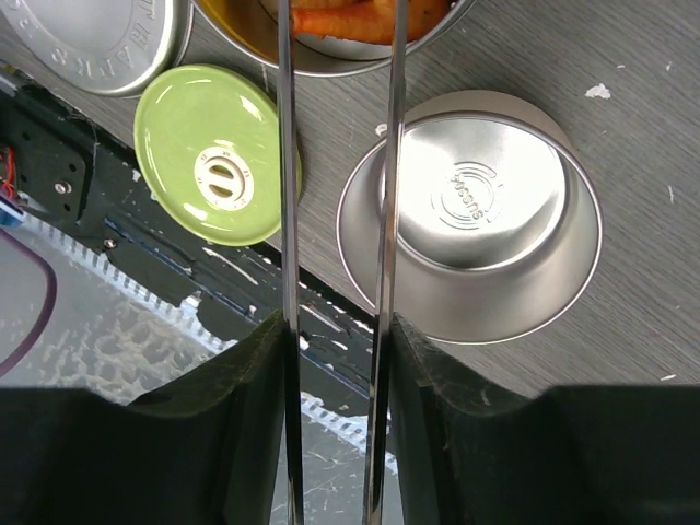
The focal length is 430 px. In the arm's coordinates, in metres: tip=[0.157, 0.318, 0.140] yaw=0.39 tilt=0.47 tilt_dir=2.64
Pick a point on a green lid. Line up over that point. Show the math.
Green lid: pixel (205, 125)
Spot straight below the gripper: (404, 200)
Offset right in the picture: about -0.123 m
Offset up in the picture: about 0.037 m
Picture right, in the arm's axes = (cos(yaw), sin(yaw)) = (cos(0.39), sin(0.39)) = (0.925, 0.380)
Picture up, in the arm's axes = (-sin(yaw), cos(yaw)) = (-0.380, 0.925)
Move = offset right * picture right + offset up * picture up = -0.123 * (0.925, 0.380) + 0.037 * (-0.380, 0.925) = (-0.128, -0.013) m
Goal = tip + move = (0.157, 0.318) + (-0.128, -0.013) = (0.029, 0.305) m
Distance to move = sqrt((-0.128)^2 + (-0.013)^2) = 0.129 m
Lined up already (within 0.02 m)? 0.129 >= 0.02, so no
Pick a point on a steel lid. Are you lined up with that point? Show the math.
Steel lid: pixel (107, 46)
Spot straight below the gripper: (404, 200)
Offset right in the picture: about -0.178 m
Offset up in the picture: about 0.080 m
Picture right, in the arm's axes = (cos(yaw), sin(yaw)) = (cos(0.39), sin(0.39)) = (0.925, 0.380)
Picture up, in the arm's axes = (-sin(yaw), cos(yaw)) = (-0.380, 0.925)
Move = offset right * picture right + offset up * picture up = -0.178 * (0.925, 0.380) + 0.080 * (-0.380, 0.925) = (-0.195, 0.006) m
Goal = tip + move = (0.157, 0.318) + (-0.195, 0.006) = (-0.038, 0.324) m
Distance to move = sqrt((-0.195)^2 + 0.006^2) = 0.195 m
Lined up (within 0.02 m)? 0.195 >= 0.02, so no
